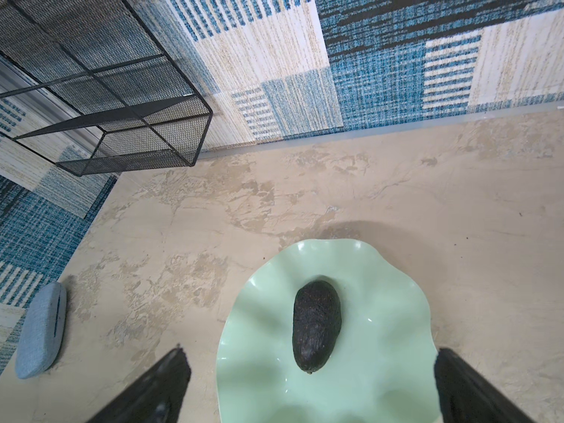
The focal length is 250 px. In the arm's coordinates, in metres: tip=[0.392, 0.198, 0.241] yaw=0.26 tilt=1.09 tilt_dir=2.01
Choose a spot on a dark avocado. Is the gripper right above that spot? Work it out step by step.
Dark avocado: pixel (316, 310)
Spot straight below the gripper: (374, 390)
Error right in the image ≈ -0.047 m
Error up in the image ≈ 0.068 m
Image right, in the arm's axes = (cos(yaw), sin(yaw)) = (cos(0.26), sin(0.26)) = (0.966, 0.257)
Image up, in the arm's axes = (-sin(yaw), cos(yaw)) = (-0.257, 0.966)
Move = error right · image right + error up · image up = -0.047 · (0.966, 0.257) + 0.068 · (-0.257, 0.966) = (-0.063, 0.054) m
New position = tip + move = (0.392, 0.198) + (-0.063, 0.054) = (0.329, 0.252) m
Length of the move = √((-0.063)² + 0.054²) = 0.083 m
Lined up (within 0.02 m)? 0.083 ≥ 0.02, so no
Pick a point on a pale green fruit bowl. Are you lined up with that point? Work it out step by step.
Pale green fruit bowl: pixel (364, 404)
Spot straight below the gripper: (374, 390)
Error right in the image ≈ -0.012 m
Error up in the image ≈ -0.011 m
Image right, in the arm's axes = (cos(yaw), sin(yaw)) = (cos(0.26), sin(0.26)) = (0.966, 0.257)
Image up, in the arm's axes = (-sin(yaw), cos(yaw)) = (-0.257, 0.966)
Move = error right · image right + error up · image up = -0.012 · (0.966, 0.257) + (-0.011) · (-0.257, 0.966) = (-0.009, -0.014) m
New position = tip + move = (0.392, 0.198) + (-0.009, -0.014) = (0.383, 0.184) m
Length of the move = √((-0.009)² + (-0.014)²) = 0.017 m
Lined up (within 0.02 m)? 0.017 < 0.02, so yes
